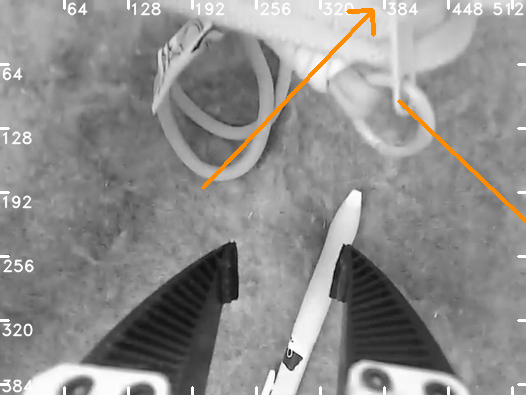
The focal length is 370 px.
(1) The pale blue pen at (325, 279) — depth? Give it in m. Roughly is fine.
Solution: 0.16 meters
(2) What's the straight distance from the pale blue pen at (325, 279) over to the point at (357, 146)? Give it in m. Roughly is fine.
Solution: 0.06 meters
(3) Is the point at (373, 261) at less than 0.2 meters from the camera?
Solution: yes
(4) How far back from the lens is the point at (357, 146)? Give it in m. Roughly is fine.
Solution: 0.15 meters
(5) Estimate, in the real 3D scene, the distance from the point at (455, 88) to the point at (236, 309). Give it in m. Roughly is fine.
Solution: 0.13 meters
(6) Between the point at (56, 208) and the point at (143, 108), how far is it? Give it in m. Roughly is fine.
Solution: 0.06 meters
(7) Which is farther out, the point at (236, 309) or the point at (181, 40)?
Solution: the point at (236, 309)
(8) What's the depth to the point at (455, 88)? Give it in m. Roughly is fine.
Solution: 0.15 meters
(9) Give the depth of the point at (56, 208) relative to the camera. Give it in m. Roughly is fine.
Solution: 0.16 meters
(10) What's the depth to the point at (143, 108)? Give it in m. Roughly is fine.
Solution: 0.15 meters
